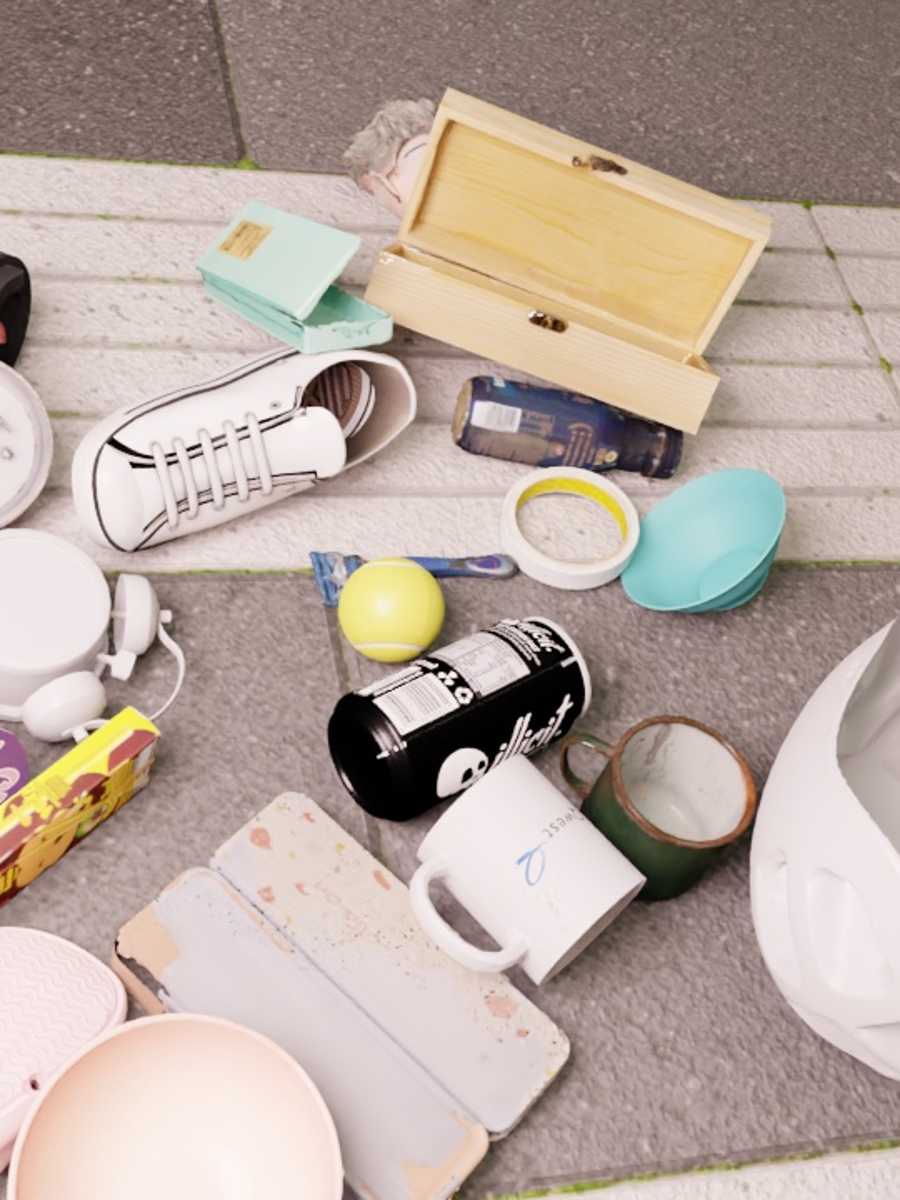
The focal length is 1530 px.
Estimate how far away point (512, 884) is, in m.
0.796
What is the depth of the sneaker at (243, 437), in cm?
96.0
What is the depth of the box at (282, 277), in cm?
103.8
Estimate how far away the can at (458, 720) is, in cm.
90.1
